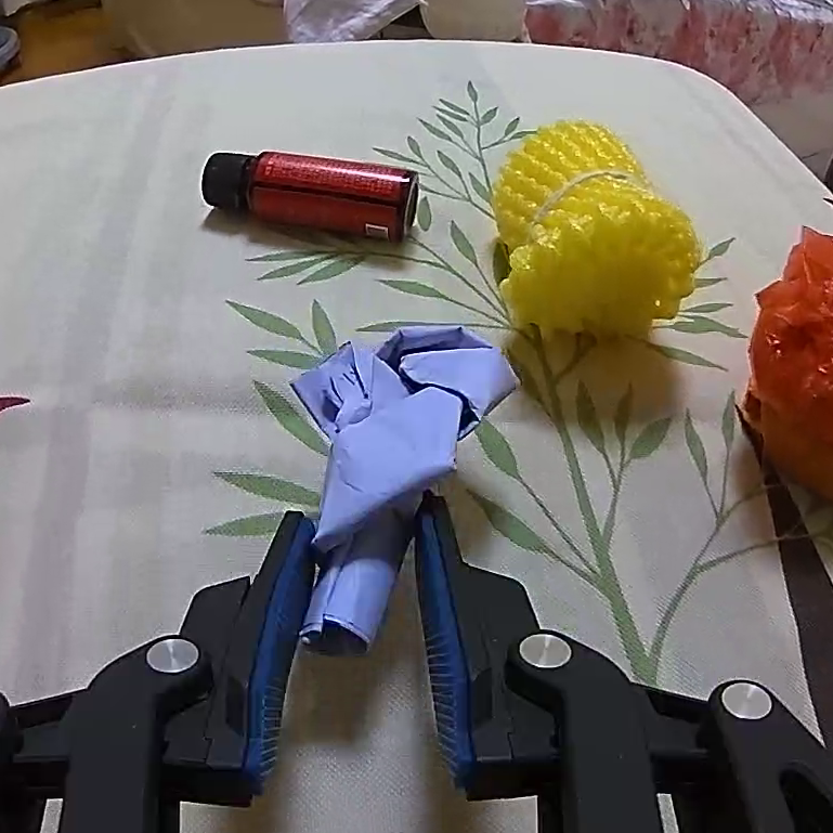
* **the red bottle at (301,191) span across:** 0.9 in
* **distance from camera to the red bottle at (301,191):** 8.1 in
